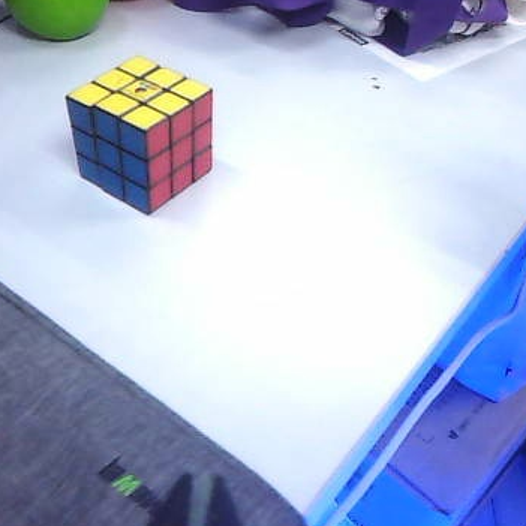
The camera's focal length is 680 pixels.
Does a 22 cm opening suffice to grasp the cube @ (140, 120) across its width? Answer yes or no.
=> yes
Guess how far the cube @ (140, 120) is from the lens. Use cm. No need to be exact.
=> 35
